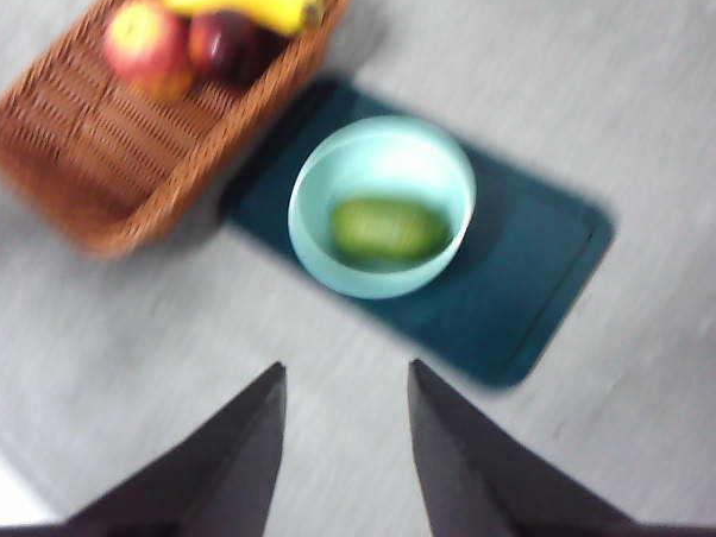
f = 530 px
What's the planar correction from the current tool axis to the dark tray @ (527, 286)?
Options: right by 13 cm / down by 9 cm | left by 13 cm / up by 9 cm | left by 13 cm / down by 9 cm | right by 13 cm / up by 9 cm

right by 13 cm / down by 9 cm

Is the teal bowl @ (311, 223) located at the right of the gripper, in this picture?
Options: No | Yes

No

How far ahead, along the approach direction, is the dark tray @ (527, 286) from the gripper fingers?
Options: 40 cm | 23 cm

23 cm

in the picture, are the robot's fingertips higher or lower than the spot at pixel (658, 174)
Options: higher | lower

lower

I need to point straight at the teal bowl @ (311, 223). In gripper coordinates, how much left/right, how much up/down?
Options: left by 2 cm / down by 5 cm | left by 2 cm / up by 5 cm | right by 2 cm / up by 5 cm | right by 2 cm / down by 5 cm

left by 2 cm / down by 5 cm

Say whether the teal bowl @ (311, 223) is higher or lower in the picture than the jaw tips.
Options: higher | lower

higher

